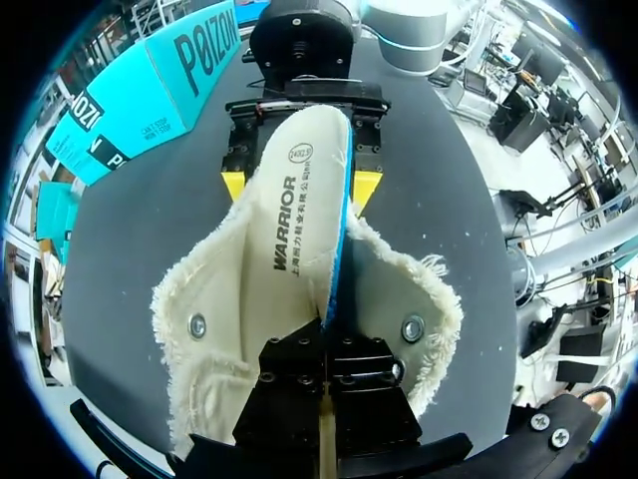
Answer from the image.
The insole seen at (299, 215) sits 112 mm from the camera.
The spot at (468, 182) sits 193 mm from the camera.
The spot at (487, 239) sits 171 mm from the camera.
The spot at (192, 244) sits 163 mm from the camera.
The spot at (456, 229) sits 173 mm from the camera.
